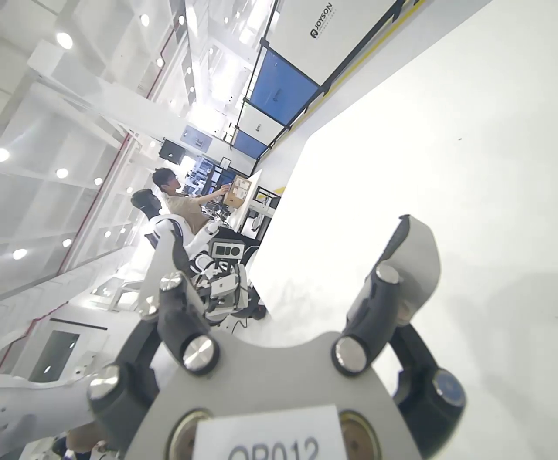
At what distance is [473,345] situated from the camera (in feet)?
0.496

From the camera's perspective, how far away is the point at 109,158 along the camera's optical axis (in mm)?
4101

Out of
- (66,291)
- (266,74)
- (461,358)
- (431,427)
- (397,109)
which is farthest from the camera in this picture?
(66,291)

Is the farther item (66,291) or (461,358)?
(66,291)

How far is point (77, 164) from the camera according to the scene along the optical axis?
11.639 ft

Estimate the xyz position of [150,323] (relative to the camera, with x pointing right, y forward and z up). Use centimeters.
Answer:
(-5.7, 7.8, -4.3)

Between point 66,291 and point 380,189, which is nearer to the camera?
point 380,189

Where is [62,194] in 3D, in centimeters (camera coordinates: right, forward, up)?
(-412.3, 347.6, 38.8)

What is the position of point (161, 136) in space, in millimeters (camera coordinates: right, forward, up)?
(-2254, 3367, 1374)

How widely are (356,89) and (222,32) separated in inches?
157.90

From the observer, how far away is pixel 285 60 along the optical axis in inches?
102.59

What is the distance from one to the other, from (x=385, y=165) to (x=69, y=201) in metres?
5.463

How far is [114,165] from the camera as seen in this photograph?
4111 millimetres

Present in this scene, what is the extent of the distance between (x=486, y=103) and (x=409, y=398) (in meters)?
0.304

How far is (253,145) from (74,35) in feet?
9.885

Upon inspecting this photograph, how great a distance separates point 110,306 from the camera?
3.985 meters

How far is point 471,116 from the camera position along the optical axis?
0.228 meters

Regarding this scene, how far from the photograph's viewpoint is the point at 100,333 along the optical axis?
3751 millimetres

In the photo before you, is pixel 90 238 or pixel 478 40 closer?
pixel 478 40

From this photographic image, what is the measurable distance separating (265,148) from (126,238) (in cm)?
416.9

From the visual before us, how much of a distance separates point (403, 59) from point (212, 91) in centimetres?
459.2

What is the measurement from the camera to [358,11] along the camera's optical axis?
191.3cm

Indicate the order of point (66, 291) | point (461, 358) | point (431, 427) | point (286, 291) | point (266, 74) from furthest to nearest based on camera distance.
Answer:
point (66, 291), point (266, 74), point (286, 291), point (461, 358), point (431, 427)
